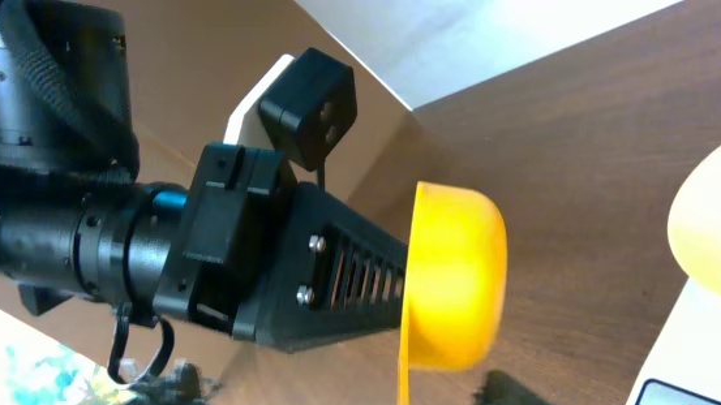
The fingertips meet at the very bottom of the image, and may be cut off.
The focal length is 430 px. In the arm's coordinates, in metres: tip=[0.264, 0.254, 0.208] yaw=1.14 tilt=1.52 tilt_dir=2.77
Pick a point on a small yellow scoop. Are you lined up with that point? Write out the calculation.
Small yellow scoop: pixel (456, 266)
Spot straight below the gripper: below the picture
Error right in the picture ≈ 0.029 m
Error up in the picture ≈ 0.035 m
Picture right, in the arm's axes = (cos(yaw), sin(yaw)) = (cos(1.14), sin(1.14)) = (0.418, 0.909)
Picture up, in the arm's axes = (-sin(yaw), cos(yaw)) = (-0.909, 0.418)
Move = error right × picture right + error up × picture up = 0.029 × (0.418, 0.909) + 0.035 × (-0.909, 0.418) = (-0.020, 0.041) m
New position = tip + move = (0.264, 0.254) + (-0.020, 0.041) = (0.244, 0.295) m
Distance to move = √((-0.020)² + 0.041²) = 0.046 m
Lined up (within 0.02 m)? 0.046 ≥ 0.02, so no
